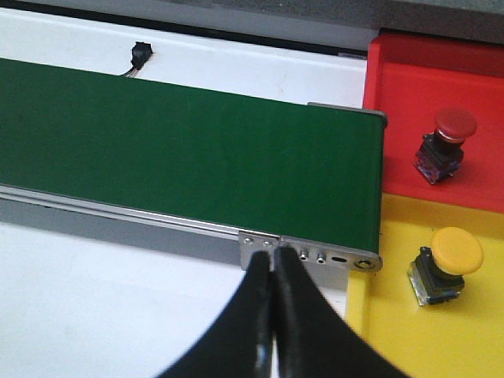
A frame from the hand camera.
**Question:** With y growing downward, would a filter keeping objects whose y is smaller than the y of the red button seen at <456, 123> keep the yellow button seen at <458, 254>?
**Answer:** No

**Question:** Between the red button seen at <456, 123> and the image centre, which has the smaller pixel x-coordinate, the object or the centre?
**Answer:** The centre

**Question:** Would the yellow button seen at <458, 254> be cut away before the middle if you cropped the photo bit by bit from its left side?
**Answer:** No

